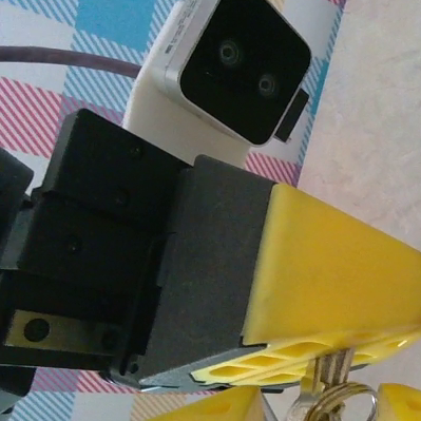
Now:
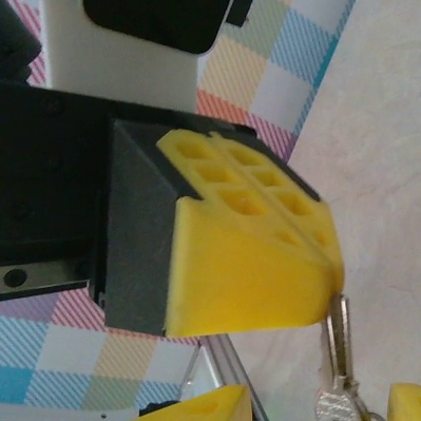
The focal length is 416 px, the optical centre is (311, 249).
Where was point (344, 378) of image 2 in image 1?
moved
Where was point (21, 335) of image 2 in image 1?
[49, 407]
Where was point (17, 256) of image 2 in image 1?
moved
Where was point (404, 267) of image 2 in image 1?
out of view
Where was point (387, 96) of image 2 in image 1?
[386, 112]
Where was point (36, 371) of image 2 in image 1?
out of view
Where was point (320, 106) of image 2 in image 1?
[319, 132]
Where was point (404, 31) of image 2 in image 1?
[393, 43]
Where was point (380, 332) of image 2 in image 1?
[413, 371]
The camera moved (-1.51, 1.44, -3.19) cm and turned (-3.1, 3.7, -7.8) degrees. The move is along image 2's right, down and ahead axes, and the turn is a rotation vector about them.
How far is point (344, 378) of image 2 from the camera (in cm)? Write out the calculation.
Same point in image 1: it moved, so can't triangulate
Depth ≈ 9.6 cm
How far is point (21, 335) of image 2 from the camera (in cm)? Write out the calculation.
Same point in image 1: (49, 407)
Lens distortion: small
With the camera's turn undone = (49, 407) rotated by (3.1, -3.7, 7.8) degrees = (-4, 349)
Parallax in x = -4 − 21 = -25 px
Pixels from centre = -4 − 311 = -315 px
Depth = (focal length × move right − pixels from centre × move ahead) ÷ parallax = (416 × (-1.51) − (-315) × (-3.19)) ÷ (-25) = (-628.16 − 1004.85) ÷ (-25) = -1633.01 ÷ (-25) = 65.3 cm
